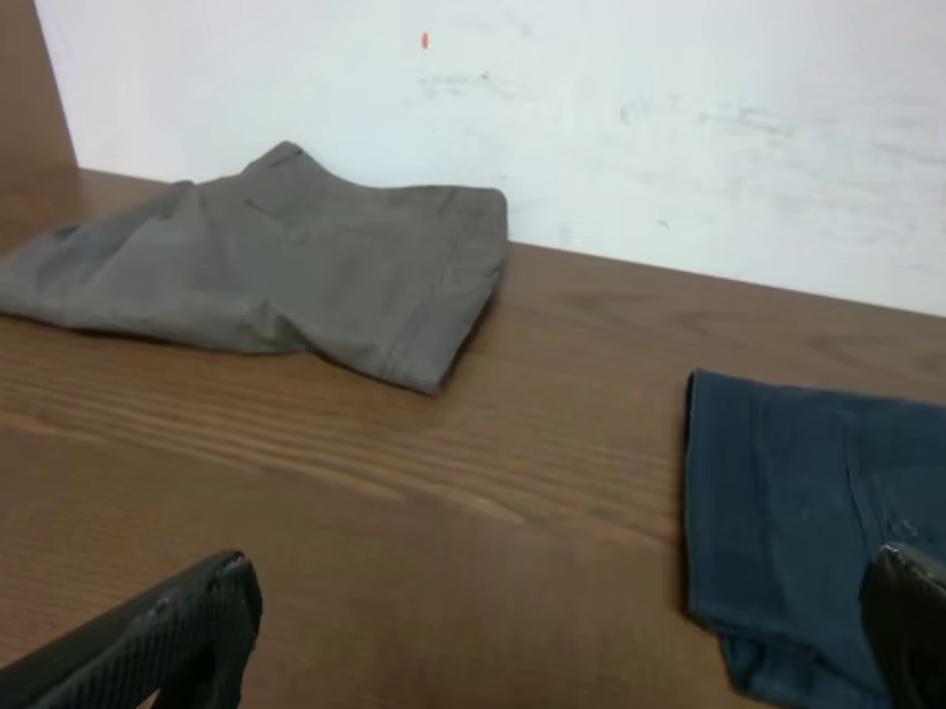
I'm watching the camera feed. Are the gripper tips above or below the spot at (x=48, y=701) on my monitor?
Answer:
above
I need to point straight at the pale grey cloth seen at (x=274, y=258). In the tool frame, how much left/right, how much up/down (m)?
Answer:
left: 0.209 / down: 0.069
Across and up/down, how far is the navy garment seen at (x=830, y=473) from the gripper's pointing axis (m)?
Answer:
right: 0.153 / down: 0.147
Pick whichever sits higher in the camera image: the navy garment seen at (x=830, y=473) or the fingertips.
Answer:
the navy garment seen at (x=830, y=473)
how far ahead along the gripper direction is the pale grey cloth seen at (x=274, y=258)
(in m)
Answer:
0.377
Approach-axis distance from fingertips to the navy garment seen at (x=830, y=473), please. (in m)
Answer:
0.226
